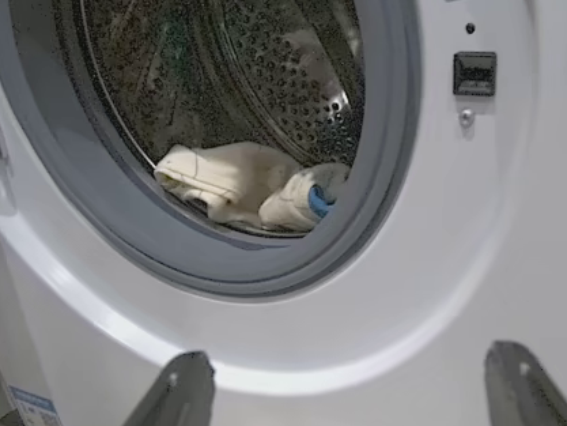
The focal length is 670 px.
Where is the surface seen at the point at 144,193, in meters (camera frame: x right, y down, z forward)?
(-0.116, -0.014, 0.583)

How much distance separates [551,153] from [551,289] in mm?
79

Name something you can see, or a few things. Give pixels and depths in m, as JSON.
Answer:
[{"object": "clothes", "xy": [239, 180], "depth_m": 0.572}, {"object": "washing machine", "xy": [544, 242], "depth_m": 0.346}]

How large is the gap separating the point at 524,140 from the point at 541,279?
0.078 meters

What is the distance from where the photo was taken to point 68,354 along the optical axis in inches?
24.83

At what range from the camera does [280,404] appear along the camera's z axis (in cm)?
50.8

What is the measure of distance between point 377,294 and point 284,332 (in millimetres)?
93

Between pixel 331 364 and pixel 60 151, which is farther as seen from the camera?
pixel 60 151

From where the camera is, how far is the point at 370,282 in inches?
17.38

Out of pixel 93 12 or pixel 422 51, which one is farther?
pixel 93 12

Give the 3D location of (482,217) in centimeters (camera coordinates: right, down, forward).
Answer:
(11.5, 0.3, 37.9)

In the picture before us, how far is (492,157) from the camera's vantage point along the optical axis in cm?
36.0

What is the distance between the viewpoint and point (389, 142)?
15.29 inches

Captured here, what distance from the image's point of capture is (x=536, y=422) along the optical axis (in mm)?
79

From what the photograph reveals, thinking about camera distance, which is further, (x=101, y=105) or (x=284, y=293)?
(x=101, y=105)

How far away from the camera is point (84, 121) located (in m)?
0.575

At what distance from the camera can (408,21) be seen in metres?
0.358

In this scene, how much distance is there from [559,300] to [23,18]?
418 millimetres
